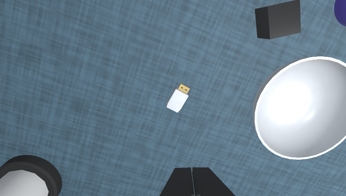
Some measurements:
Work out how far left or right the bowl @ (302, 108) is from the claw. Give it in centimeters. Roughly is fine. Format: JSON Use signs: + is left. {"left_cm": -17}
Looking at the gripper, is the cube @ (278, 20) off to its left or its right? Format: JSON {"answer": "right"}
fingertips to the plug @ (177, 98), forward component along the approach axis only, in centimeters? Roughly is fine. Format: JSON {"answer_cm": 17}
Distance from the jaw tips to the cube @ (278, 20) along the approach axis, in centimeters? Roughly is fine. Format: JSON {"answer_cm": 16}
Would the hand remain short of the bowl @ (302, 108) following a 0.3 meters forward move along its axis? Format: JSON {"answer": false}
